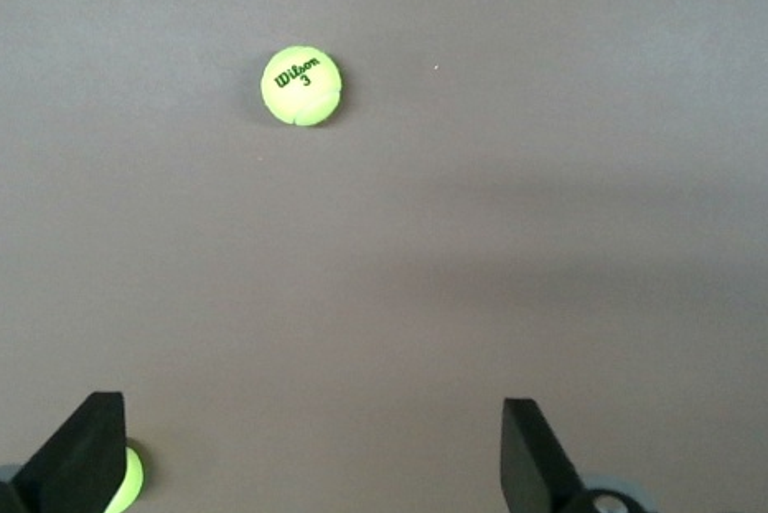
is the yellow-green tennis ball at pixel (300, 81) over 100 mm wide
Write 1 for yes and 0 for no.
0
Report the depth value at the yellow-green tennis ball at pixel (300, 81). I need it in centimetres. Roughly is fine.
53 cm
